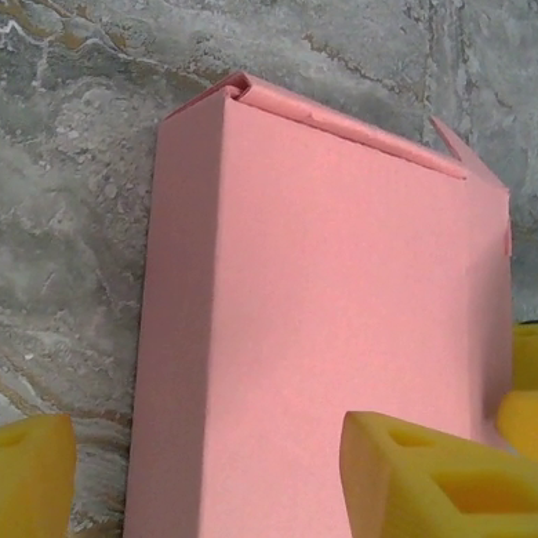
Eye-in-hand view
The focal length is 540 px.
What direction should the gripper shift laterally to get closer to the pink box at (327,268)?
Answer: Right.
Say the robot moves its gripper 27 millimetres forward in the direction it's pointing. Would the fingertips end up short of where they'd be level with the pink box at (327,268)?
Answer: Yes.
